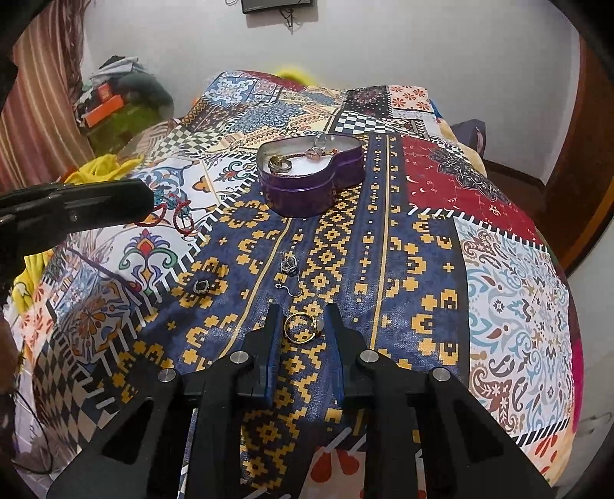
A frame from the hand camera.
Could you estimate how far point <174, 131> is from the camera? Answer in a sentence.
The range from the camera to point <174, 131> is 452 millimetres.
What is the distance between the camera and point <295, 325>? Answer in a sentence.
The distance from the camera to point <295, 325> is 121 millimetres.
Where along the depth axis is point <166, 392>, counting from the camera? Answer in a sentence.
In camera coordinates, point <166, 392> has a depth of 57 millimetres.
